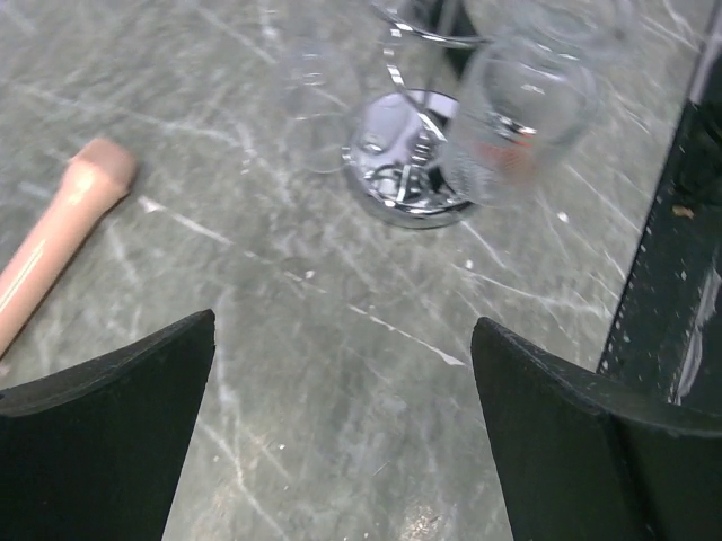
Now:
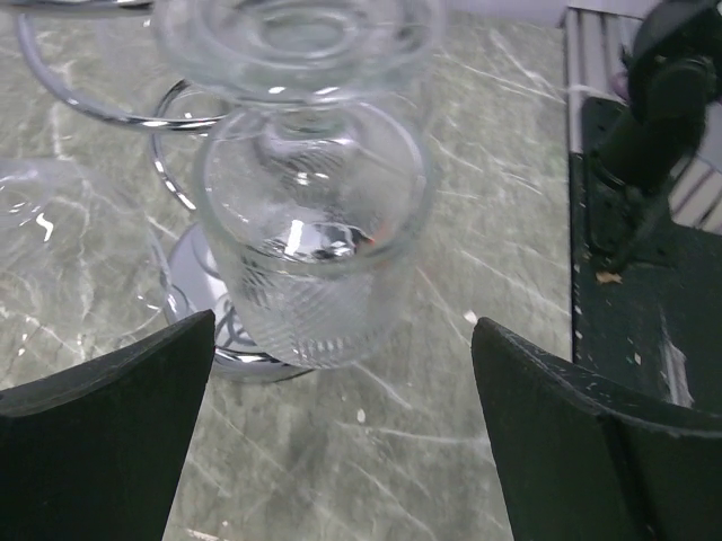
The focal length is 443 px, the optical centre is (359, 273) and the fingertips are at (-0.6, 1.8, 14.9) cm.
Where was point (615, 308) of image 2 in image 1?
[679, 235]
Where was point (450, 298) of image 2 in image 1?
[550, 199]
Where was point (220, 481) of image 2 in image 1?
[370, 282]
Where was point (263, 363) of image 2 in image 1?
[410, 213]
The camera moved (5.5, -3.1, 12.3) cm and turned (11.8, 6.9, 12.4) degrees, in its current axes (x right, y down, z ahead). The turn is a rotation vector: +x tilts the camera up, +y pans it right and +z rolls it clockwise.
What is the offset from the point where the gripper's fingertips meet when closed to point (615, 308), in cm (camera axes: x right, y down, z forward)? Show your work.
Match in image 1: (679, 235)
Lens distortion: small
Without the rotation = (679, 235) rotated by (-11.8, -6.9, -12.4) degrees = (597, 268)
Shift in y = 268 - 308 = -40 px
Pixels from centre = 268 - 273 = -5 px
Depth = (focal length * move down - pixels from centre * move ahead) / shift = (443 * (-3.1) - (-5) * 12.3) / (-40) = (-1373.3 - (-61.5)) / (-40) = -1311.8 / (-40) = 32.8 cm
Right of the camera ~ 19.2 cm
Down from the camera ~ 2.6 cm
Offset = (right, down, depth) - fingertips = (19.2, 2.6, 32.8) - (-0.6, 1.8, 14.9) = (19.8, 0.8, 17.9) cm
Between the fingers? no
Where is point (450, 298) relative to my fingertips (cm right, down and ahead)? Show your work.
Match in image 1: (550, 199)
Lens distortion: small
Without the rotation = (550, 199) rotated by (-11.8, -6.9, -12.4) degrees = (477, 260)
Shift in y = 260 - 298 = -38 px
Pixels from centre = 260 - 273 = -13 px
Depth = (focal length * move down - pixels from centre * move ahead) / shift = (443 * (-3.1) - (-13) * 12.3) / (-38) = (-1373.3 - (-159.9)) / (-38) = -1213.4 / (-38) = 31.9 cm
Right of the camera = (x - centre x) * depth / focal length = (450 - 359) * 31.9 / 443 = 6.6 cm
Down from the camera = (y - centre y) * depth / focal length = (298 - 273) * 31.9 / 443 = 1.8 cm
Offset = (right, down, depth) - fingertips = (6.6, 1.8, 31.9) - (-0.6, 1.8, 14.9) = (7.2, 0.0, 17.0) cm
Between the fingers? no
